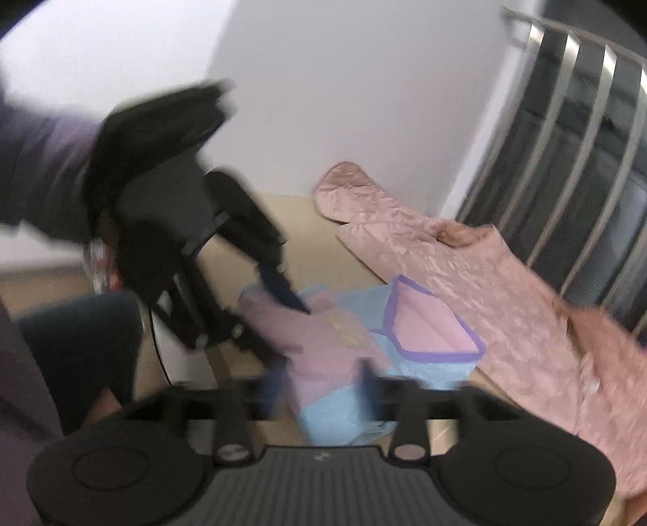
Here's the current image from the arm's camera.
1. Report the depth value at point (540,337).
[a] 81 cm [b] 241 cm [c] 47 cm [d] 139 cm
c
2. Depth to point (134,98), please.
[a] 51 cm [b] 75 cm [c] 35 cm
c
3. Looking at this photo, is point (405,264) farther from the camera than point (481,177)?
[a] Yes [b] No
b
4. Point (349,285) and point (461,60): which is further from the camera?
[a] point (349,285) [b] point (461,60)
b
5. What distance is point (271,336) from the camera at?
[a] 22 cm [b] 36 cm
a
